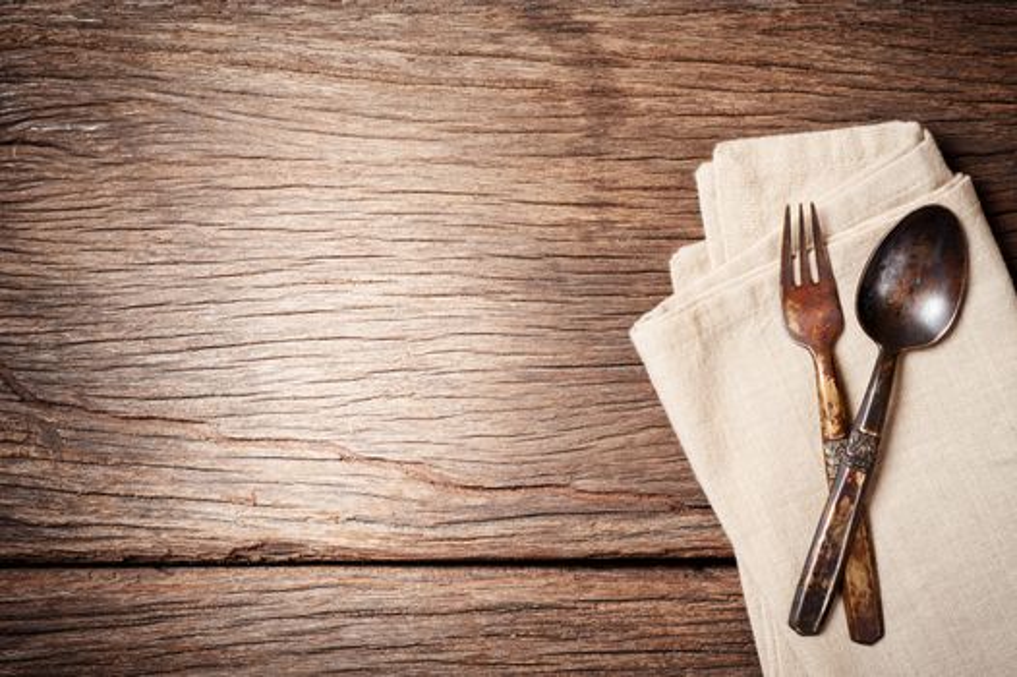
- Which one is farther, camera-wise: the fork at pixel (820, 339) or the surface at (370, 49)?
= surface at (370, 49)
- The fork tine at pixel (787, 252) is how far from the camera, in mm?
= 337
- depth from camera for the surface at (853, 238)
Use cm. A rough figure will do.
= 34
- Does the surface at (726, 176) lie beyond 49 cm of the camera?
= no
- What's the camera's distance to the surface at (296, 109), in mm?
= 387
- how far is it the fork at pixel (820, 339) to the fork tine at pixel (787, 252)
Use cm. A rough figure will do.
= 4
